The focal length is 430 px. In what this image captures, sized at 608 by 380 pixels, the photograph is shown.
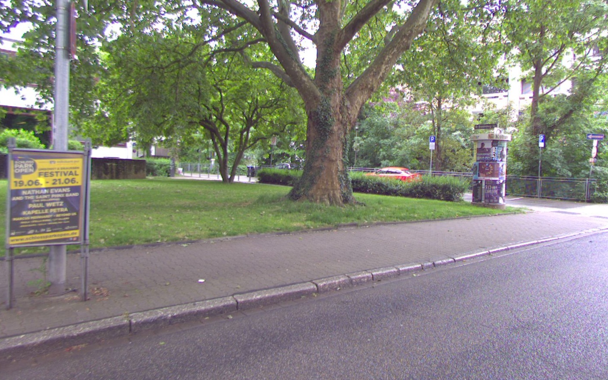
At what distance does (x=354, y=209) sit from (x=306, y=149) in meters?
2.21

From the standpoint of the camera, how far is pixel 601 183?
21957 millimetres

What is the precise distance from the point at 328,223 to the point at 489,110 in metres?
32.4

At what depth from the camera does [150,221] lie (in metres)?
8.88

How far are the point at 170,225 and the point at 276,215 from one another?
2.61m

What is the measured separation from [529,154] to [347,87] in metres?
16.8

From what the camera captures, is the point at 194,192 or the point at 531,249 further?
the point at 194,192

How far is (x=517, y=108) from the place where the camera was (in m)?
34.6

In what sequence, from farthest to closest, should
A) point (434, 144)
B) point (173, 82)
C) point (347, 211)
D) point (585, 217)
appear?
point (434, 144) → point (173, 82) → point (585, 217) → point (347, 211)

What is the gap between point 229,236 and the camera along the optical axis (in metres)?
8.21

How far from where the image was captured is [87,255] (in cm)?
650

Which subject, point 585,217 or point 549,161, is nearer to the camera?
point 585,217

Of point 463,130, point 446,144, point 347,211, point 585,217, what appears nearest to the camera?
point 347,211

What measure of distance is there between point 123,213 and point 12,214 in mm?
5763

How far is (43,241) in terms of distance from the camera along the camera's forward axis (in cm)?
438

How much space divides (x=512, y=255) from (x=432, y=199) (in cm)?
908

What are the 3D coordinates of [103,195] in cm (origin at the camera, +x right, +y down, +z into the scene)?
(-655, 17, 1423)

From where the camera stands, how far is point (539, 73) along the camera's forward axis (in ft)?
82.4

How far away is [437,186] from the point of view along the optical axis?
21.2 m

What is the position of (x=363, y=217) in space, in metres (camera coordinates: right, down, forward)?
(1.51, 0.66, 10.82)

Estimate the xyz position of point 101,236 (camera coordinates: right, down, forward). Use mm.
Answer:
(-3382, 741, 7295)

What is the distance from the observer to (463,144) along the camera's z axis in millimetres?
35818

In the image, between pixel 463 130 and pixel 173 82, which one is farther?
pixel 463 130
